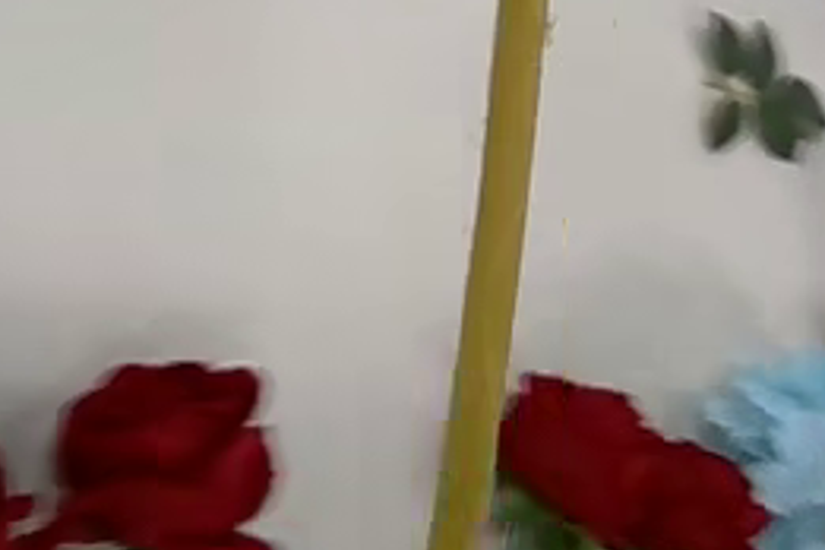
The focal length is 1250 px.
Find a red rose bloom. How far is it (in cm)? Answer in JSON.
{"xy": [184, 466], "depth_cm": 43.3}
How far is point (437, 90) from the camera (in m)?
0.640
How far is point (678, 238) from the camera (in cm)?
74.1
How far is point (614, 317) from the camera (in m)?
0.692
